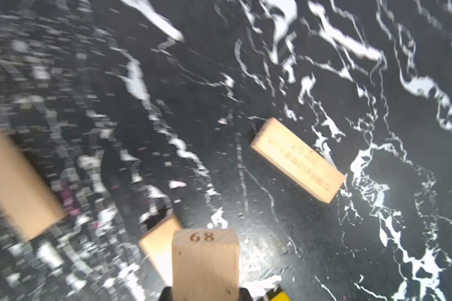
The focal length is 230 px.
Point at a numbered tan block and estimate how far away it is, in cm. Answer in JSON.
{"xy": [277, 144], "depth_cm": 17.6}
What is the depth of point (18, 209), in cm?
16.2
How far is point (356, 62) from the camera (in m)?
0.192
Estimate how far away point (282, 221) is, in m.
0.196
